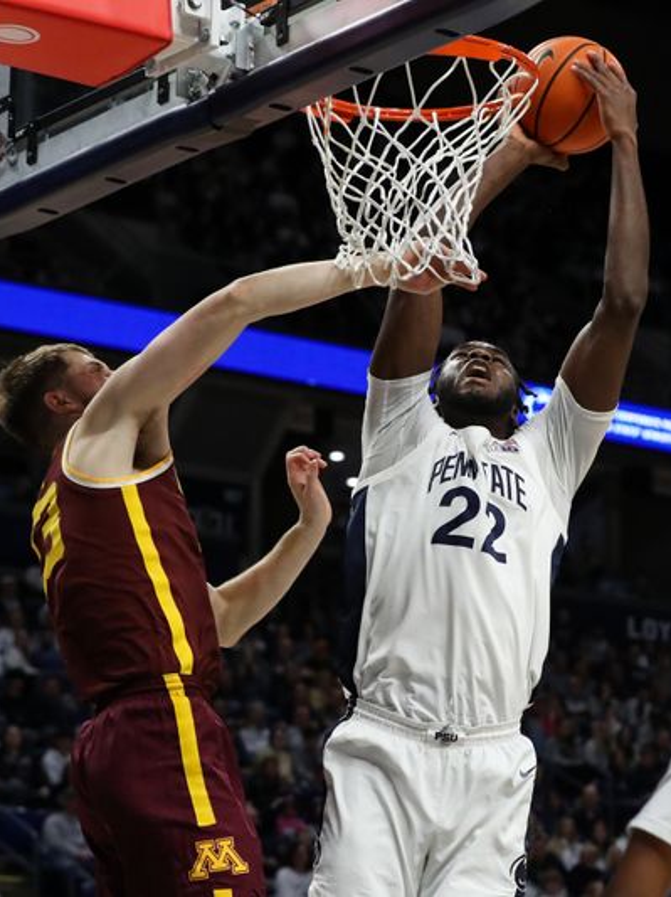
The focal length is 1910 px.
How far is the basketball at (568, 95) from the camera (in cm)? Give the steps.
Endpoints: (569, 36), (569, 156)
True span: about 30.7 cm
Apparent span = 156 - 36 = 120 px
Depth = focal length * true span / apparent span = 1910 * 30.7 / 120 = 488.6 cm
